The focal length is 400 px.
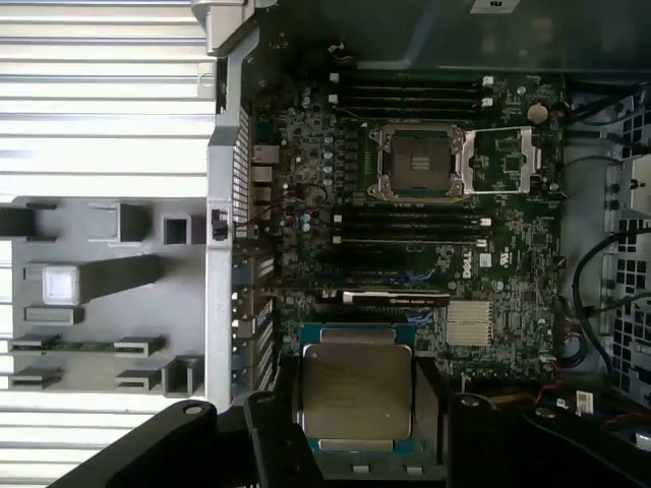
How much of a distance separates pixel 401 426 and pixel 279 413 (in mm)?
73

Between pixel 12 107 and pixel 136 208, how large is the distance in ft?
0.59

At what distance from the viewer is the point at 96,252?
42.3 cm

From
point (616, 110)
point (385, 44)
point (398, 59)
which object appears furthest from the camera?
point (616, 110)

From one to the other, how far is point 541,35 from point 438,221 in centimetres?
17.7

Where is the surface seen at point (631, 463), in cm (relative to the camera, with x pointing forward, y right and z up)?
(8.2, 6.3, -4.4)

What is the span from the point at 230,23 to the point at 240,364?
0.754 ft

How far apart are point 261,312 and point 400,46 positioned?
0.26 metres

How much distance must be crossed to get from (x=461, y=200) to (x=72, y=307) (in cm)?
42.0

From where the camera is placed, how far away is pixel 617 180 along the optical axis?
41.2 centimetres

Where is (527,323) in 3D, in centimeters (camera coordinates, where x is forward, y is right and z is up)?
(40.5, 20.4, -7.6)

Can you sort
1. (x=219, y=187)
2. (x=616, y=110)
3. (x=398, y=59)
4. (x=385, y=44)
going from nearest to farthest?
(x=219, y=187), (x=385, y=44), (x=398, y=59), (x=616, y=110)

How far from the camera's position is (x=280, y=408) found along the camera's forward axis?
0.11 m

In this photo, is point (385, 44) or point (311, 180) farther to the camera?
point (311, 180)

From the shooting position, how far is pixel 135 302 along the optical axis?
42.6 cm

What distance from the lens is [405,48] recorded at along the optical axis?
0.36 metres

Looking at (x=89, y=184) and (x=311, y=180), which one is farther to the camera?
(x=89, y=184)

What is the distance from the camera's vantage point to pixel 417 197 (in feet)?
1.31

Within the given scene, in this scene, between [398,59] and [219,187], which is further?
[398,59]

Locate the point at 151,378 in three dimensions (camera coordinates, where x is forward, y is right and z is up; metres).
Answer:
(0.410, -0.180, -0.134)

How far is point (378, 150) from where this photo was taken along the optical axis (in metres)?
0.40

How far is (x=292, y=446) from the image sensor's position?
0.09 m

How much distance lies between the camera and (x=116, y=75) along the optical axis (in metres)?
0.42
